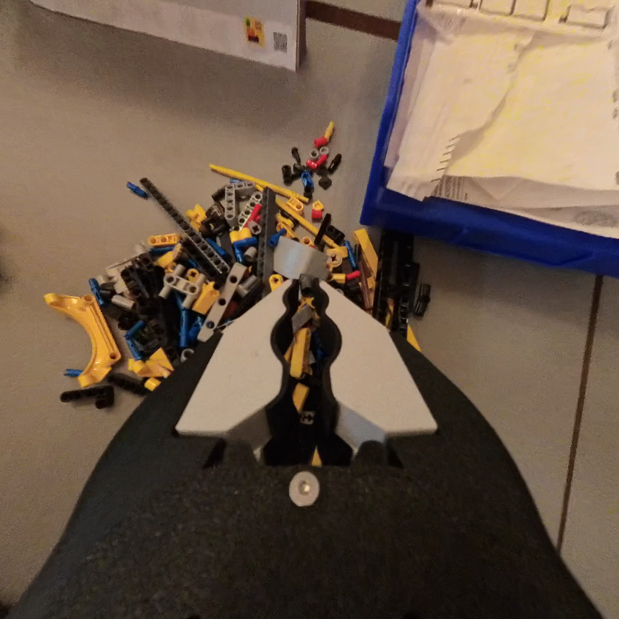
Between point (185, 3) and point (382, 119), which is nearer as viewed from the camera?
point (382, 119)

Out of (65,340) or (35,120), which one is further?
(35,120)

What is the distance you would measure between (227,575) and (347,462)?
15.1 cm

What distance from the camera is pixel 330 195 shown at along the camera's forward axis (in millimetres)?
214

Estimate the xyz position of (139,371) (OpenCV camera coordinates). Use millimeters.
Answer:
(-112, 41, 171)

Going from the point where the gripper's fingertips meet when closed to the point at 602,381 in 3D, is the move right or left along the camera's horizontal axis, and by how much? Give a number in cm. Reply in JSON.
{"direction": "right", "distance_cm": 21.6}

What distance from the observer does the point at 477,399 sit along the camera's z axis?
0.189 metres

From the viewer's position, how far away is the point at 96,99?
0.226 m

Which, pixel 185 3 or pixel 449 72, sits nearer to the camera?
pixel 449 72

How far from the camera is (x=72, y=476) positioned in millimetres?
180

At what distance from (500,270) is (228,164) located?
0.775 feet

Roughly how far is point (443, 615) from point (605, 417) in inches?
9.79

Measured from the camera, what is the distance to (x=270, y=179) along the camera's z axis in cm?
21.6

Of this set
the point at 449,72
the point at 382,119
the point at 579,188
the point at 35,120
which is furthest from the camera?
the point at 35,120

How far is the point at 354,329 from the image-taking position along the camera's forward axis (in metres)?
0.097

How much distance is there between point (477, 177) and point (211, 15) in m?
0.250

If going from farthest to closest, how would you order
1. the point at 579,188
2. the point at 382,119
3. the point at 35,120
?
the point at 35,120, the point at 579,188, the point at 382,119

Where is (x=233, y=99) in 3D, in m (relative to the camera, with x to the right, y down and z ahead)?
(-0.067, -0.184, 0.228)

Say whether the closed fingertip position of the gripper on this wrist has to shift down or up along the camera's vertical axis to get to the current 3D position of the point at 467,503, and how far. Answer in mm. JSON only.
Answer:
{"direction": "down", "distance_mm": 53}

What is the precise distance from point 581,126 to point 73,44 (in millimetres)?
403

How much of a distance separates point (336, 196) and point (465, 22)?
134 millimetres

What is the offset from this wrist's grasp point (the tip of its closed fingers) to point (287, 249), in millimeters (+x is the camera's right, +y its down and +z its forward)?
(-14, -25, 22)

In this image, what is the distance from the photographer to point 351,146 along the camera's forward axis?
0.221 m

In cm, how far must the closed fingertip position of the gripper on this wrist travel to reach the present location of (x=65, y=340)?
19.0

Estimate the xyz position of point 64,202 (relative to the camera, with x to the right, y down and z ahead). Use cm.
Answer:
(-19.9, -8.7, 21.1)

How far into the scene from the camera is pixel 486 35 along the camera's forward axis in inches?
6.77

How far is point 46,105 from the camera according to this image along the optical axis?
0.225 metres
